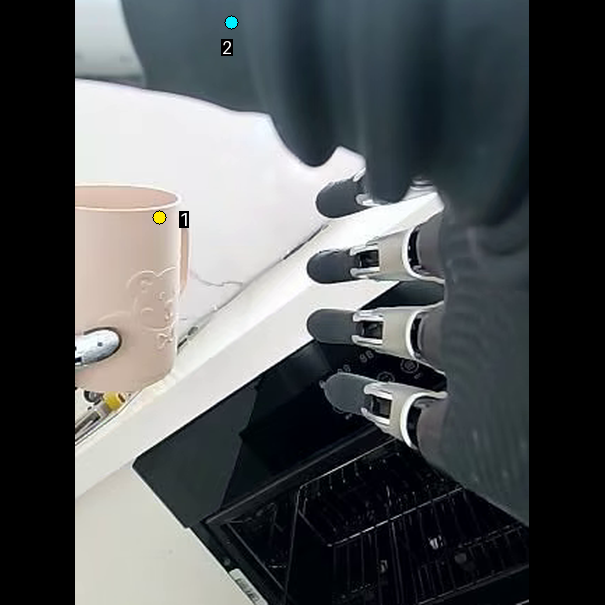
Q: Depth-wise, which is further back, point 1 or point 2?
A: point 1
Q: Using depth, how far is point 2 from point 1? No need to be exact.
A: 211 mm
